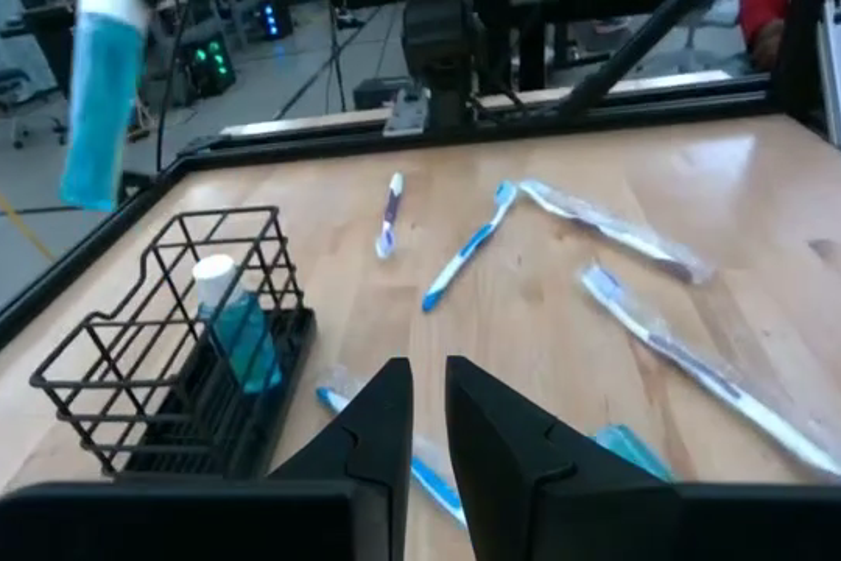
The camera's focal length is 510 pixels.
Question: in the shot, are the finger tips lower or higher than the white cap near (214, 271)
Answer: lower

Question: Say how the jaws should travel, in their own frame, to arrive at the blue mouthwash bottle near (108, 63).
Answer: 11.1cm to the left; 7.0cm up; 10.8cm forward

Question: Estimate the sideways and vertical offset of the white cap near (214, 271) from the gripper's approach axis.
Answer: 9.6cm to the left; 2.8cm down

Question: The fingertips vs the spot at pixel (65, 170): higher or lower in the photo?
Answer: lower

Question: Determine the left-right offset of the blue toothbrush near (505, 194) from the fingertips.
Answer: 11.1cm to the right

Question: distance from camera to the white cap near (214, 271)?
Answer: 26.5cm

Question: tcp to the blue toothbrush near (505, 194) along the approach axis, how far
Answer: 38.3cm

